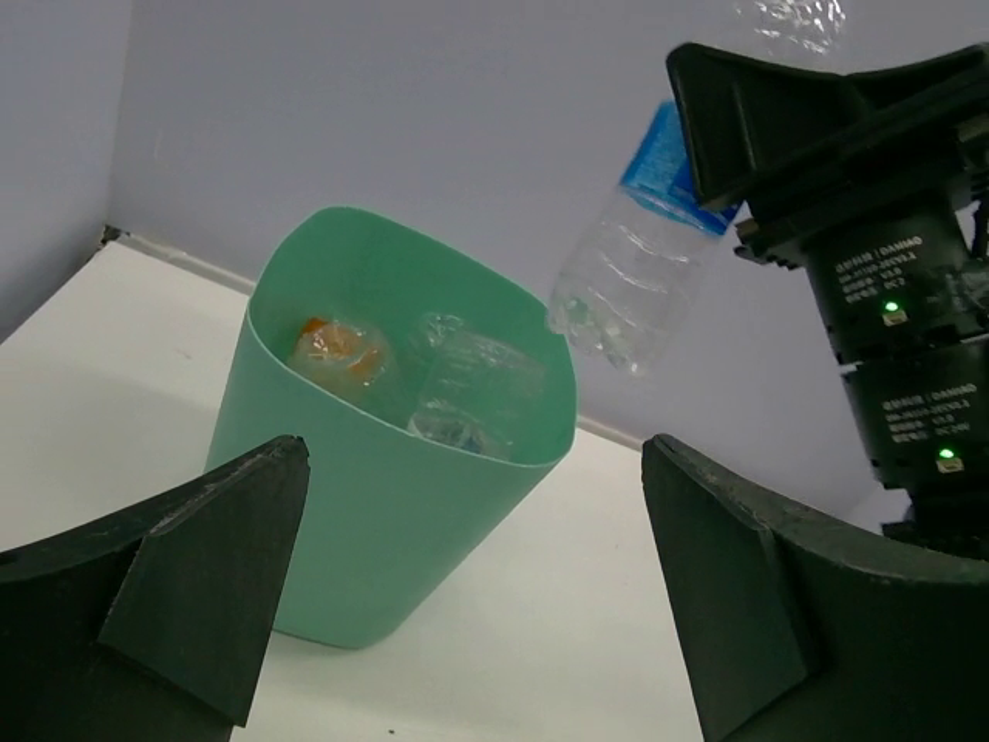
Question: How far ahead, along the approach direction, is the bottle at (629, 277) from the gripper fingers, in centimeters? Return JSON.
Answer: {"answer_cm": 14.3}

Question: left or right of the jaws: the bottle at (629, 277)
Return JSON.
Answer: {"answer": "right"}

